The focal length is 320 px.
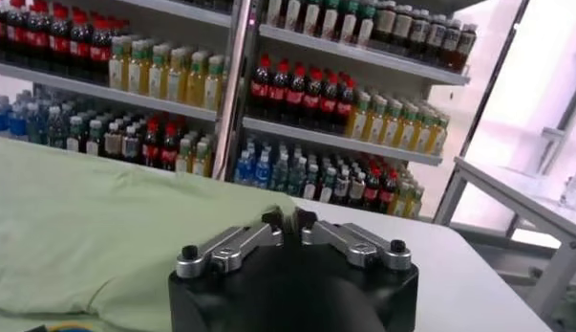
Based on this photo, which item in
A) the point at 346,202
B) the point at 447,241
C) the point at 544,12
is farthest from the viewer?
the point at 544,12

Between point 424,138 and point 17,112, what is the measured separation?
5.441ft

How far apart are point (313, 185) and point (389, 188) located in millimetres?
343

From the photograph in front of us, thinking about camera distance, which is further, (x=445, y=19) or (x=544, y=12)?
(x=544, y=12)

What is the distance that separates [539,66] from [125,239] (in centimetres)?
241.4

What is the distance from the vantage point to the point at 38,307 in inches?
9.29

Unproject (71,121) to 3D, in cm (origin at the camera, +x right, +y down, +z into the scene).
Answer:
(-86.5, -17.5, 126.2)

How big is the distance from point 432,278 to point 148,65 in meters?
1.24

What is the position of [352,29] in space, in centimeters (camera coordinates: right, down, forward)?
(25.2, -53.6, 123.6)

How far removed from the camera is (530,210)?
85.4 cm

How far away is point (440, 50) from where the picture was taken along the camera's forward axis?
1292 mm

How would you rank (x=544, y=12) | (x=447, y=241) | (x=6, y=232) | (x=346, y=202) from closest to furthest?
(x=6, y=232) < (x=447, y=241) < (x=346, y=202) < (x=544, y=12)

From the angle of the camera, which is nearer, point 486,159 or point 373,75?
point 373,75

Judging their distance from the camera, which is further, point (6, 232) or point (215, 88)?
point (215, 88)

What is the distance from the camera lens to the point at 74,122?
1.26 meters

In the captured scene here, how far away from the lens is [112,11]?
1.44 metres

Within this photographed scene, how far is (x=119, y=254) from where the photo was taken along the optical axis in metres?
0.30

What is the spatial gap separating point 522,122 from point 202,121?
201.4cm

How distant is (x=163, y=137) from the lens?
1335 mm

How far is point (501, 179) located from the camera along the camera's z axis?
39.06 inches

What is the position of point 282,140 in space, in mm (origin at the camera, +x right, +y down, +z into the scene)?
(-27, -126, 1557)

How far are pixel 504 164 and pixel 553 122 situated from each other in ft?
1.25

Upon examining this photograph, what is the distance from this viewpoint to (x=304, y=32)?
124.2 centimetres
